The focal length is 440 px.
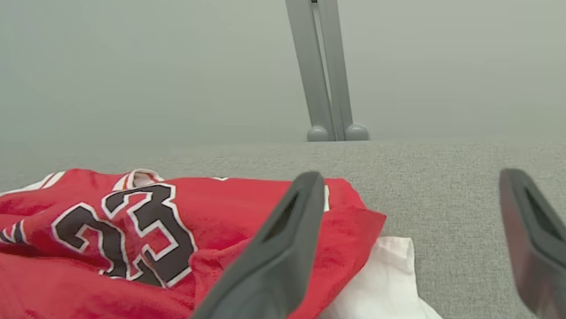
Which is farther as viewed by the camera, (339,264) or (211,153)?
(211,153)

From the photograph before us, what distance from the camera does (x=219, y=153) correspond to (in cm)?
48.1

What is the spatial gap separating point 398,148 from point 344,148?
5.5 cm

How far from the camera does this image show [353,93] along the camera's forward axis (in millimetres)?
723

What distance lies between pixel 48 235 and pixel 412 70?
527mm

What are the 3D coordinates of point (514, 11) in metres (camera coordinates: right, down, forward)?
(0.330, -0.216, 0.572)

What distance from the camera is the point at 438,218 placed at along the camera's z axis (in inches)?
12.07

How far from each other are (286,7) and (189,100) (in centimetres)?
25.3

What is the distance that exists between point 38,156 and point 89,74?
0.340 meters

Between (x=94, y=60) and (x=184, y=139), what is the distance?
0.195 meters

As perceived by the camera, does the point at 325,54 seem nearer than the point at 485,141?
No

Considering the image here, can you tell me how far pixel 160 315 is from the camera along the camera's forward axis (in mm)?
264

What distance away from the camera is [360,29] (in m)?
0.663

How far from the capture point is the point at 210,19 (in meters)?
0.732

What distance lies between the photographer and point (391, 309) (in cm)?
22.4

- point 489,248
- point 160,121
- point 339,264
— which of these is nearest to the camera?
point 339,264

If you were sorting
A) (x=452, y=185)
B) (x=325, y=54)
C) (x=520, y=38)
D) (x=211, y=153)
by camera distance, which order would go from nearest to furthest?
1. (x=452, y=185)
2. (x=211, y=153)
3. (x=520, y=38)
4. (x=325, y=54)

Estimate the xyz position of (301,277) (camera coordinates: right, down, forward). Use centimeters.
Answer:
(0.4, 2.3, 8.9)

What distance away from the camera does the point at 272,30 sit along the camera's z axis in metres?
0.709

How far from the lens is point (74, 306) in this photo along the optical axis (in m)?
0.279

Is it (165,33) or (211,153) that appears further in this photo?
(165,33)

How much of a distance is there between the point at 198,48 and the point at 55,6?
0.242 m

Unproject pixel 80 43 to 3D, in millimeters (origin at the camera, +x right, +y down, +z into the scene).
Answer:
(-331, -195, 830)
